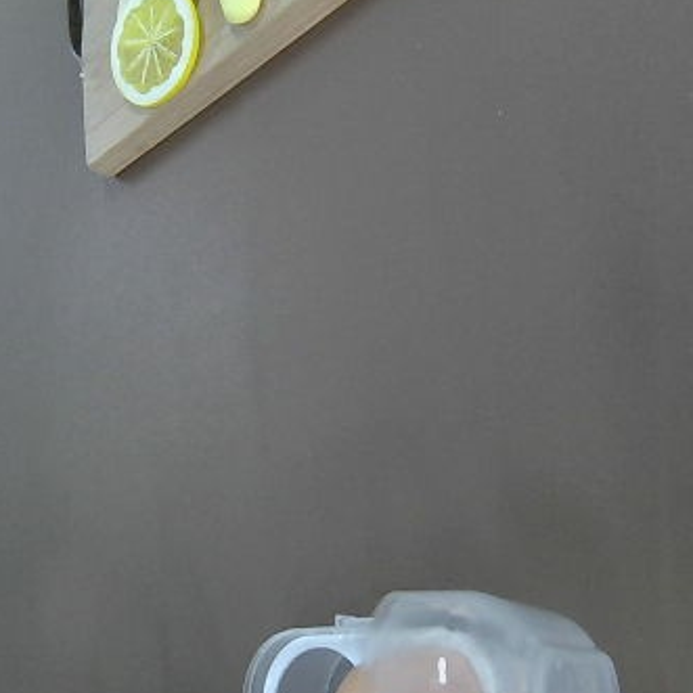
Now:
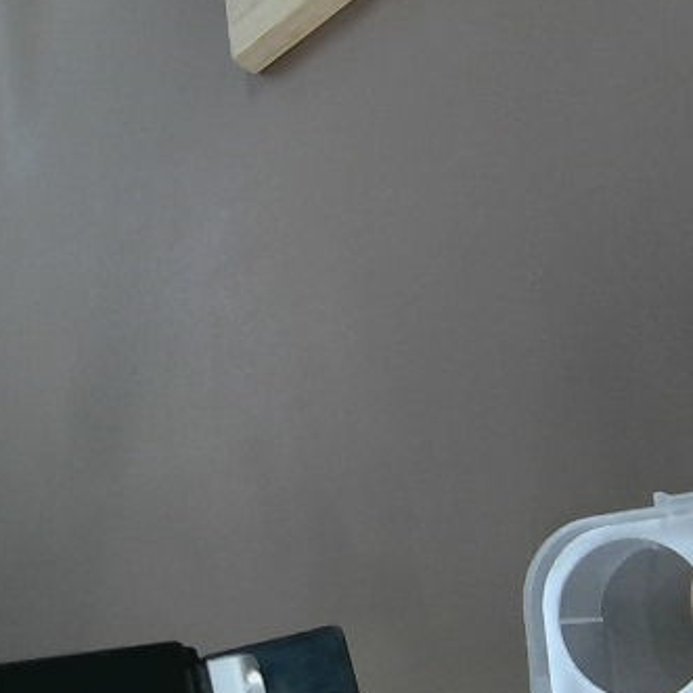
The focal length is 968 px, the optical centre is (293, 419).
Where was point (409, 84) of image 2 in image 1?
[224, 208]
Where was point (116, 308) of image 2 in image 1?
out of view
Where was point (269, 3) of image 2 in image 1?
[117, 118]
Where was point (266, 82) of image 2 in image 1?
[120, 184]
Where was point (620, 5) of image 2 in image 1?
[379, 164]
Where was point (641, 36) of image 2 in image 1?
[391, 195]
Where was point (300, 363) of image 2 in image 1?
[130, 450]
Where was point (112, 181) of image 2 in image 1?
out of view
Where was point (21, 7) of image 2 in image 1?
out of view
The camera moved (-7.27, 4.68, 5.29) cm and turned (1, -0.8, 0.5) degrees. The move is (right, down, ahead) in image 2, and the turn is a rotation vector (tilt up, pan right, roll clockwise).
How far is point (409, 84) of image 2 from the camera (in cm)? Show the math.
Same point in image 1: (224, 208)
Lens distortion: small
Without the rotation = (224, 208) rotated by (-1, 0.8, -0.5) degrees = (236, 226)
Parallax in x = 236 − 409 = -173 px
Pixels from centre = 236 − 293 = -57 px
Depth = (focal length × move right − pixels from centre × move ahead) / parallax = (968 × (-7.27) − (-57) × 5.29) / (-173) = (-7037.36 − (-301.53)) / (-173) = -6735.83 / (-173) = 38.9 cm
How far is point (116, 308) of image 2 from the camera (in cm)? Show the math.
Same point in image 1: out of view, so can't triangulate
Depth by eye ≈ 50.6 cm
